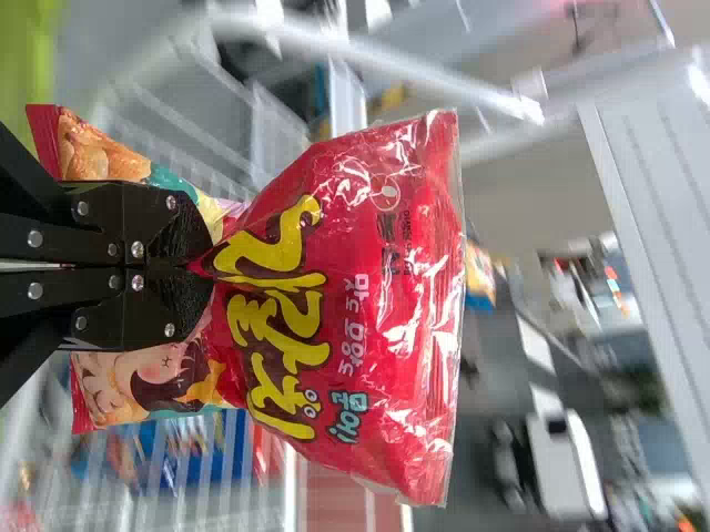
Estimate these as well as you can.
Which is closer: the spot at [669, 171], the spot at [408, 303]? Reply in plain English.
The closer one is the spot at [408, 303].
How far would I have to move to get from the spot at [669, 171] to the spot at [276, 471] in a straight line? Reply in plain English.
Just about 437 mm.
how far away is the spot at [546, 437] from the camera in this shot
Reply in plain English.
About 3512 mm from the camera.
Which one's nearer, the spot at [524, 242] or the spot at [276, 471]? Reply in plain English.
Should be the spot at [276, 471].
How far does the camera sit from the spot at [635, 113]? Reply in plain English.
Depth: 365 mm.
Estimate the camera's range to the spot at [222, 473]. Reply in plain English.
417 mm.
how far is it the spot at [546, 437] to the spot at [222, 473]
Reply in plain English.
They're about 3705 mm apart.
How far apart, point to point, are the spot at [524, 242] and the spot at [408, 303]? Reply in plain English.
That's roughly 2013 mm.
